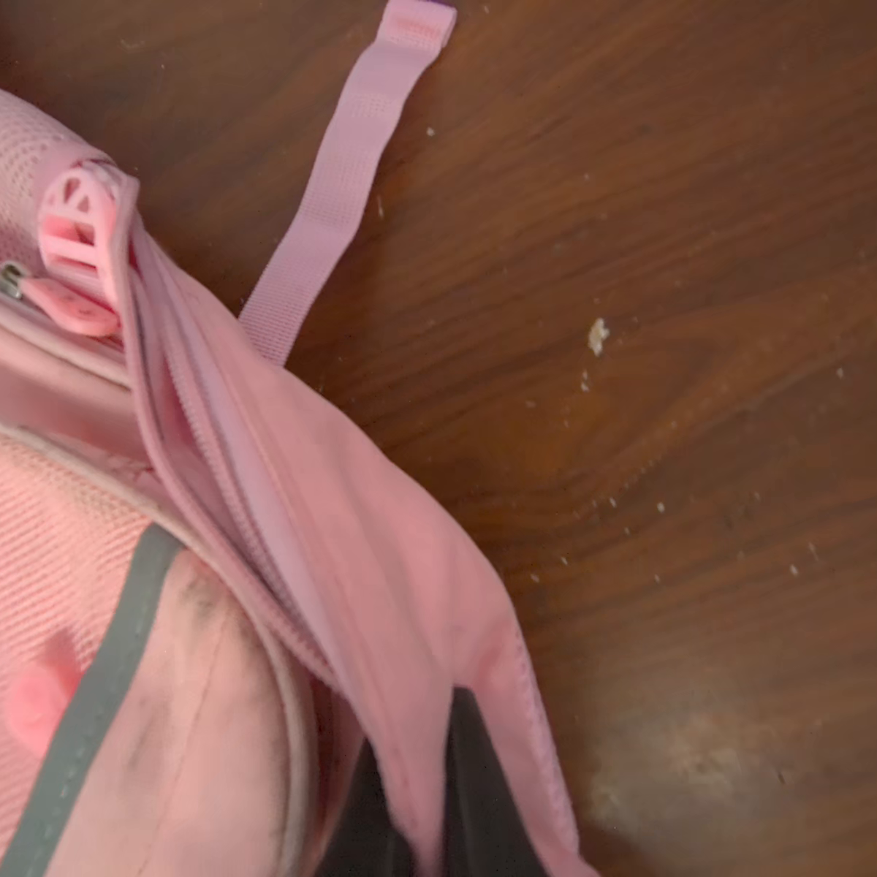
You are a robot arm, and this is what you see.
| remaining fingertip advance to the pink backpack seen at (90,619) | 0.6 in |
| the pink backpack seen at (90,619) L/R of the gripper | left |
